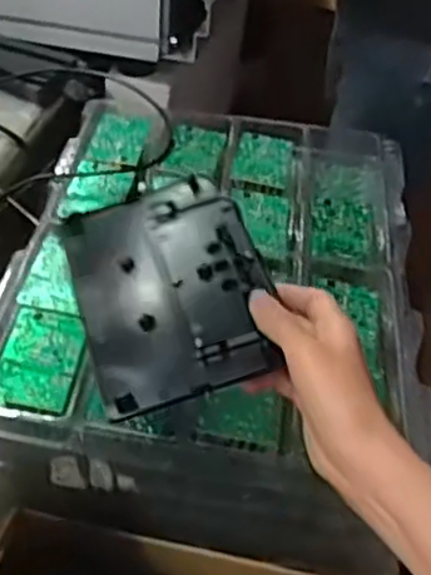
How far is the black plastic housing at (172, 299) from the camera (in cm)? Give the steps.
Edge pixels: (144, 193), (209, 392)
True span ≈ 15.2 cm
Apparent span = √((209 - 144)² + (392 - 193)²) = 209 px
Focal length ≈ 790 px
Depth = focal length · true span / apparent span = 790 · 15.2 / 209 = 57.5 cm
